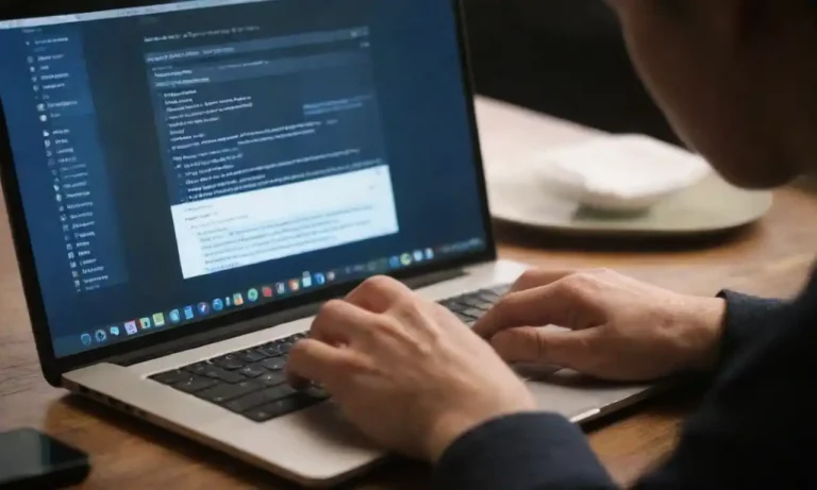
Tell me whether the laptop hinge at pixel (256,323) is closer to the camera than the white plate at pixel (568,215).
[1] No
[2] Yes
[2]
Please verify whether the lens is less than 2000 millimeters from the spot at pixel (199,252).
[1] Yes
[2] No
[1]
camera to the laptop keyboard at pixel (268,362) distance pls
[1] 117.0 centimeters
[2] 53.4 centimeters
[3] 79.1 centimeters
[1]
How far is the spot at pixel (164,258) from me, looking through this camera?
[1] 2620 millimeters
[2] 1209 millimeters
[2]
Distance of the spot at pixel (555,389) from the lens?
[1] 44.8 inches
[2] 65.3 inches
[1]
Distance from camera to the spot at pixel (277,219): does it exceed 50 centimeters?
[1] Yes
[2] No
[1]
